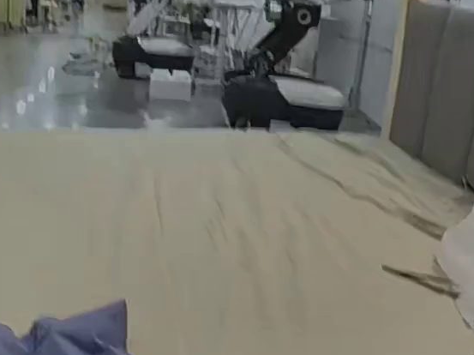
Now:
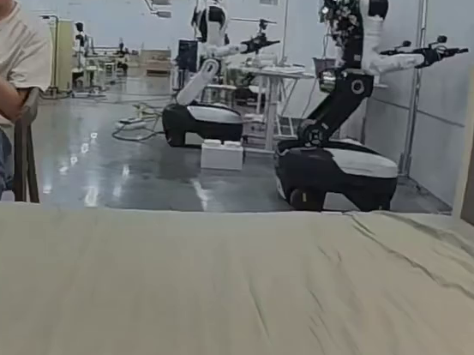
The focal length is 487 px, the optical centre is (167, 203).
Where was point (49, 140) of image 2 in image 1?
[2, 75]
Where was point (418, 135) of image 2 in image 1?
[368, 68]
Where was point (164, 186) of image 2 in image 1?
[112, 117]
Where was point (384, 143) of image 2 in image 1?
[333, 76]
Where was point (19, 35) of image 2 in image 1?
out of view
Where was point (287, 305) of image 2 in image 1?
[189, 210]
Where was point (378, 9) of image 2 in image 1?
out of view
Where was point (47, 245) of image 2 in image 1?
out of view
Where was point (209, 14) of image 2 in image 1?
out of view
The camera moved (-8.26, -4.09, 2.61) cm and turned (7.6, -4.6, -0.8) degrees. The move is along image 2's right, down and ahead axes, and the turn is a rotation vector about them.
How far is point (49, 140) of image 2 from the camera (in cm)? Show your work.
In image 1: (2, 75)
Lens distortion: too large to triangulate
Depth by eye ≈ 454.9 cm
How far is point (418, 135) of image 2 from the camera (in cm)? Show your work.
In image 1: (368, 68)
Lens distortion: too large to triangulate
Depth by eye ≈ 320.4 cm
